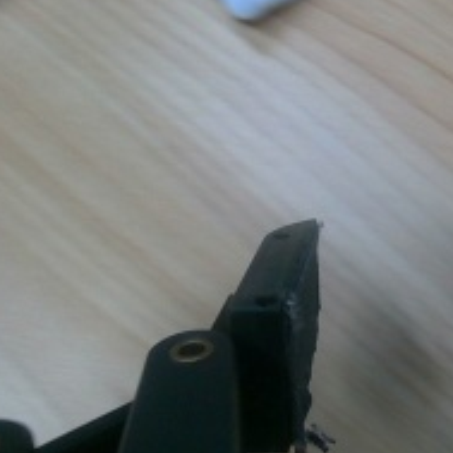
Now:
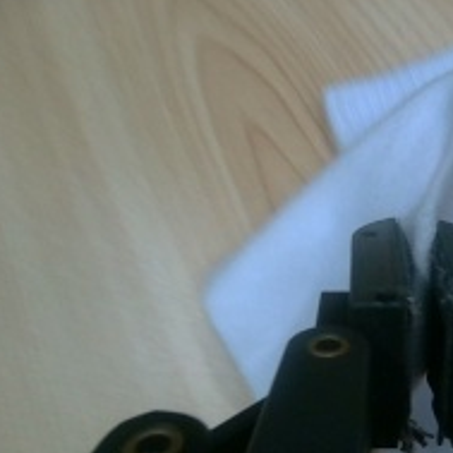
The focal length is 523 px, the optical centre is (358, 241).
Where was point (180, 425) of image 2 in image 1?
on the gripper
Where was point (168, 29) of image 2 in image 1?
out of view
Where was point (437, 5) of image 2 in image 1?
out of view
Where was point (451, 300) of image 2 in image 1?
on the gripper
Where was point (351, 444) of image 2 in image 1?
on the gripper
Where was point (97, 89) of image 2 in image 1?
out of view
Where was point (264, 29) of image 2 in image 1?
out of view
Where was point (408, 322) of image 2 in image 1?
on the gripper
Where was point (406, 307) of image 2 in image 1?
on the gripper
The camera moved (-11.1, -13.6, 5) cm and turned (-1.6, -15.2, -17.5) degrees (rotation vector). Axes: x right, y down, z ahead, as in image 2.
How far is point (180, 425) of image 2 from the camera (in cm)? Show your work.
Same point in image 1: it moves with the camera, so can't triangulate
Estimated depth ≈ 6.1 cm
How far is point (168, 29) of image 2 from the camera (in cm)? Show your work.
Same point in image 1: out of view, so can't triangulate
Estimated depth ≈ 17.5 cm
